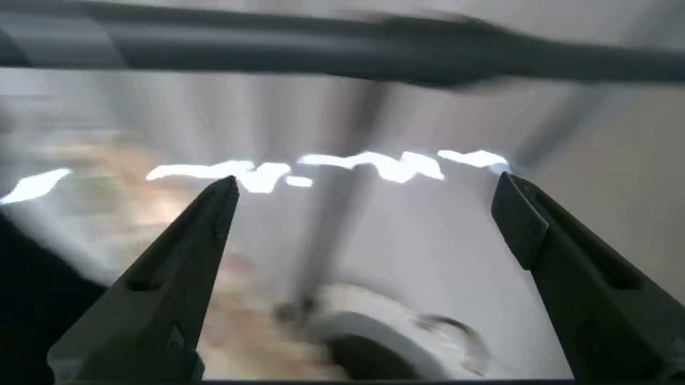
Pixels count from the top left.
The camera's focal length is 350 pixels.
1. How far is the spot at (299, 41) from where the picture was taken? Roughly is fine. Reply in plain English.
It's 16 centimetres away.
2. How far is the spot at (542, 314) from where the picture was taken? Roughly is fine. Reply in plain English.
It's 127 centimetres away.
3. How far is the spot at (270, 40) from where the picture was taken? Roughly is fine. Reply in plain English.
It's 16 centimetres away.
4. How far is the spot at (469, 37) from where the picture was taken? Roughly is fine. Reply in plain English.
It's 17 centimetres away.
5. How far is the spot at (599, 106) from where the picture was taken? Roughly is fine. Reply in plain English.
It's 114 centimetres away.
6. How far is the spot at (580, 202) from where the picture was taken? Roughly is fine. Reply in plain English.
It's 120 centimetres away.
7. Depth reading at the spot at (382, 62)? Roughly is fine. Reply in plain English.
Somewhere near 17 centimetres.
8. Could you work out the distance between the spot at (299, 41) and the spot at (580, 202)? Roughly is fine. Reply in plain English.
They're about 136 centimetres apart.
